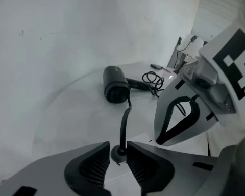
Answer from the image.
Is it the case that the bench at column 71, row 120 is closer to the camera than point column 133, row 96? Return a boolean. true
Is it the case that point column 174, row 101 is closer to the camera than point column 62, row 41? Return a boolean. true
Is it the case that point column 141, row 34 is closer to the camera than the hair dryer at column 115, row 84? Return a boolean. false
